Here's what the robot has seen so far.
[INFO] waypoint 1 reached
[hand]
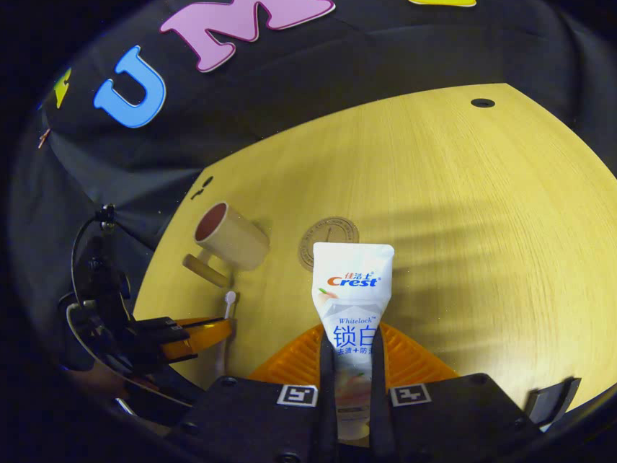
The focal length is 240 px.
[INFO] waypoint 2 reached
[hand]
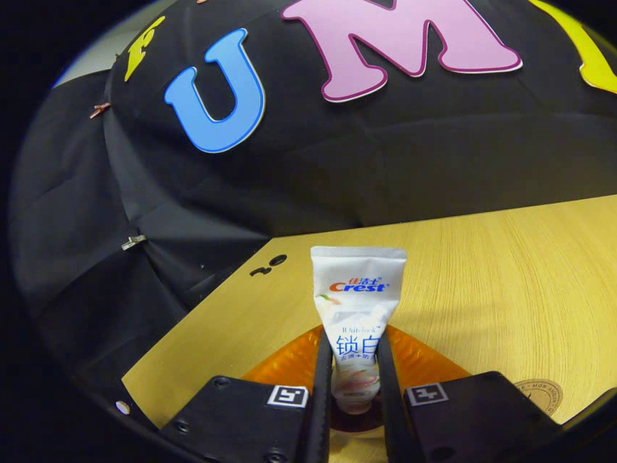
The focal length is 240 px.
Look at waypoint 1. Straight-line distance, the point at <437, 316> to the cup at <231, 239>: 28.3 centimeters.
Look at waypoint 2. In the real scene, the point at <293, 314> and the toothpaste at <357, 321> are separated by 29.1 centimeters, point to point.
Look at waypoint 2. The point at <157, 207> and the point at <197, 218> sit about 17.8 centimeters from each other.
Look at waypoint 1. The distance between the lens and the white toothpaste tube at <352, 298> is 12.6 centimeters.
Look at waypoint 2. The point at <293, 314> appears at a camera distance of 38.0 centimeters.
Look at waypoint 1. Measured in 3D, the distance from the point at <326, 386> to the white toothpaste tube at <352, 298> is 6.1 centimeters.
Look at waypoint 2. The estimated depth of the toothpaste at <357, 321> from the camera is 11.4 centimeters.
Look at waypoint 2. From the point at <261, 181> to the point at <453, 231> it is 46.0 centimeters.
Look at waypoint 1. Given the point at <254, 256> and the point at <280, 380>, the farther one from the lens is the point at <254, 256>.
